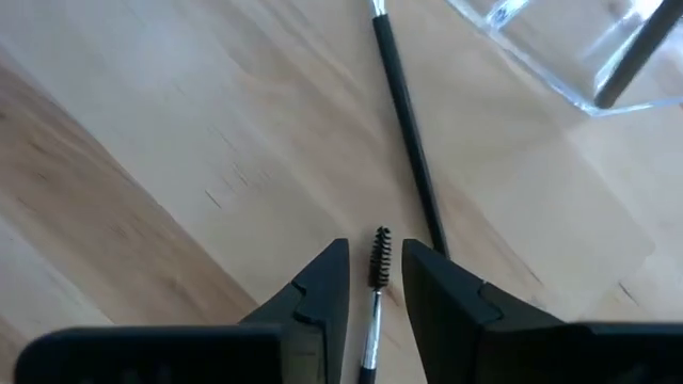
How far vertically does the thin spiral-bristled brush seen at (380, 256) sit from the gripper's forward line, in the gripper's own frame? Use cm. Reply in plain English.
Answer:
A correction of 1.3 cm down.
My hand camera: how far up or down to the silver ferrule seen at (376, 320) from my aim? Use cm. Reply in plain English.
Answer:
3.7 cm down in the tool frame.
